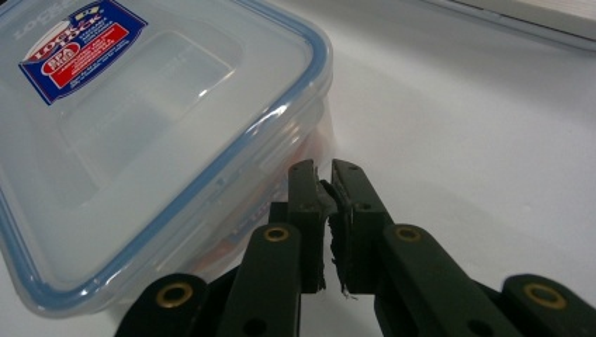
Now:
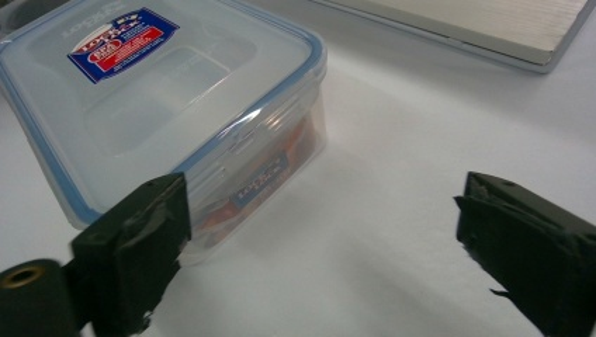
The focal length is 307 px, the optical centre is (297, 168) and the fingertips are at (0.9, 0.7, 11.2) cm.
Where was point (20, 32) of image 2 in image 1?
out of view
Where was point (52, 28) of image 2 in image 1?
[5, 26]
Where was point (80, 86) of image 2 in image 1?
[33, 107]
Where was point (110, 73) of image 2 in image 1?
[66, 91]
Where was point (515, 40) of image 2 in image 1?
[569, 10]
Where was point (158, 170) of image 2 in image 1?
[134, 219]
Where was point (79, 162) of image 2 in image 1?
[33, 214]
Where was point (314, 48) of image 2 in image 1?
[315, 50]
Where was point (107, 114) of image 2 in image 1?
[66, 147]
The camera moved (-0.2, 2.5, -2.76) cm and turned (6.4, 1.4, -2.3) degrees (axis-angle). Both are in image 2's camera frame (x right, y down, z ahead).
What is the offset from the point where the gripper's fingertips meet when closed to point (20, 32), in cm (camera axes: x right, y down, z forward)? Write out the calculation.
Match in image 1: out of view, so can't triangulate
Depth by eye ≈ 18.0 cm
Right of the camera ≈ -16.4 cm
Down from the camera ≈ -8.0 cm
Offset = (right, down, depth) - fingertips = (-16.4, -8.0, 18.0) - (0.9, 0.7, 11.2) = (-17.3, -8.7, 6.8) cm
Between the fingers? no
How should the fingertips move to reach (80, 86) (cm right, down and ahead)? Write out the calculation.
Match in image 1: (33, 107)
Lens distortion: small
With the camera's turn undone = (33, 107) rotated by (-6.4, -1.4, 2.3) degrees = (27, 130)
Disparity in x = 27 - 80 = -53 px
Pixels from centre = 27 - 297 = -270 px
Depth = (focal length * move right - pixels from centre * move ahead) / disparity = (307 * (-0.2) - (-270) * (-2.76)) / (-53) = (-61.4 - 745.2) / (-53) = -806.6 / (-53) = 15.2 cm
Right of the camera ≈ -10.9 cm
Down from the camera ≈ -4.1 cm
Offset = (right, down, depth) - fingertips = (-10.9, -4.1, 15.2) - (0.9, 0.7, 11.2) = (-11.8, -4.8, 4.0) cm
Between the fingers? no
